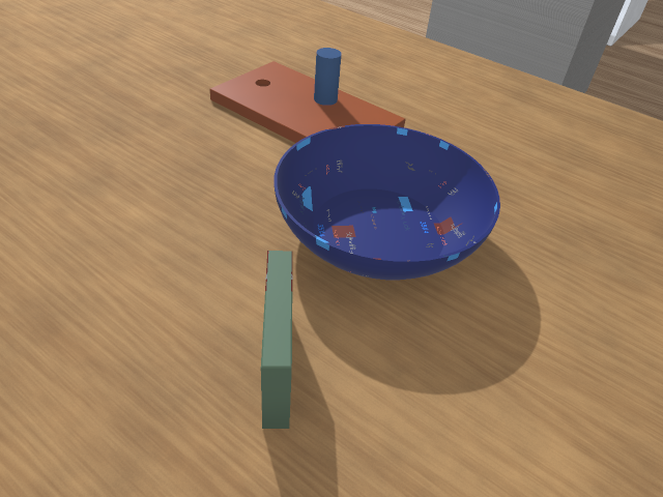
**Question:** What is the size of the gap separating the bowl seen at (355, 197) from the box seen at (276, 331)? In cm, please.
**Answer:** 3

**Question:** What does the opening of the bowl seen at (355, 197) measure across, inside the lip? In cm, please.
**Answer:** 17

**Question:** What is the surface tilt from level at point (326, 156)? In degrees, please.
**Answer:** 60

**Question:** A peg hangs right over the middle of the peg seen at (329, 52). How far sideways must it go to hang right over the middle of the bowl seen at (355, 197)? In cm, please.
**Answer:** 20

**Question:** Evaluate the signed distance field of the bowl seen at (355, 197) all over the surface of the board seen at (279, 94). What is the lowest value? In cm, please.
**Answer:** 2

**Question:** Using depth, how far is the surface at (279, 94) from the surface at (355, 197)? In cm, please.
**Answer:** 18

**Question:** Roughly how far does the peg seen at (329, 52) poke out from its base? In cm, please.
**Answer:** 5

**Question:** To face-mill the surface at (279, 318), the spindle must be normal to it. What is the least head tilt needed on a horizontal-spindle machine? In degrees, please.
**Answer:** 90

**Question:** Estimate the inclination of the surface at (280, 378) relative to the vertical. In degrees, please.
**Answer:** 0

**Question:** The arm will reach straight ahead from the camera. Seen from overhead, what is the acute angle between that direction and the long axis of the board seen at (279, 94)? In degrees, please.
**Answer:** 56

